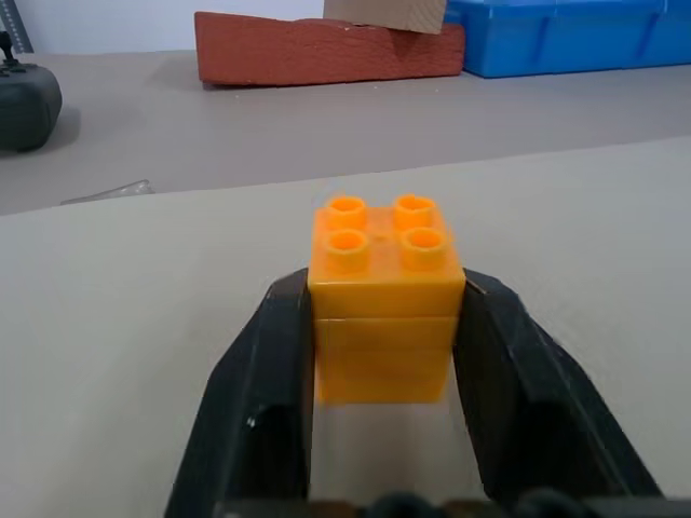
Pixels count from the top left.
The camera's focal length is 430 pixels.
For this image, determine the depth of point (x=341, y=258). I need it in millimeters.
80
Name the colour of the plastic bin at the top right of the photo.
The plastic bin is blue.
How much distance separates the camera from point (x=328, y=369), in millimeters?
95
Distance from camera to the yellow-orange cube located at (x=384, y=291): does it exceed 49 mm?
yes
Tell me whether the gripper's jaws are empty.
No, they're holding something.
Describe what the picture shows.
A black gripper holds yellow-orange studded toy bricks above a pale surface, with a reddish block, a tan block, a blue plastic bin and a dark object in the background.
